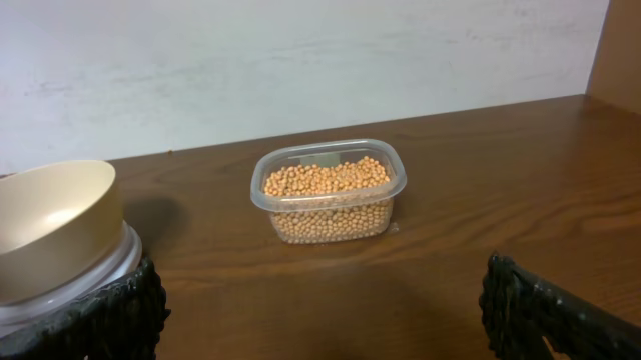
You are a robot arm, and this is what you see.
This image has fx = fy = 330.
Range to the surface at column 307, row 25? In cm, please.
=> 52.1 centimetres
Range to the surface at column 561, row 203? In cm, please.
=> 36.8 centimetres
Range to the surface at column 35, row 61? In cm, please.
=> 50.7 centimetres
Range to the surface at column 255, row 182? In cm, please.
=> 34.7 centimetres
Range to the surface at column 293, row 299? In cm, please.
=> 29.7 centimetres
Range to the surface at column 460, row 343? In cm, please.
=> 24.3 centimetres
